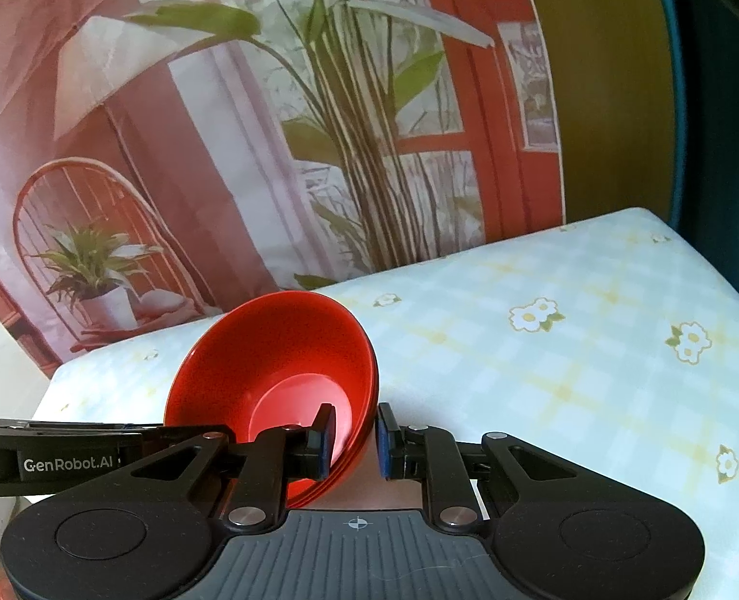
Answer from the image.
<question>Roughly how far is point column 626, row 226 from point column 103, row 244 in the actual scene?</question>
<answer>My estimate is 74.2 cm.</answer>
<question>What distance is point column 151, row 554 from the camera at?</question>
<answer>About 3.7 cm from the camera.</answer>
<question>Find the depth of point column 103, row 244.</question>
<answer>I'd estimate 46.0 cm.</answer>
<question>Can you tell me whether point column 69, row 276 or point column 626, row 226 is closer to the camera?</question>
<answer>It's point column 626, row 226.</answer>
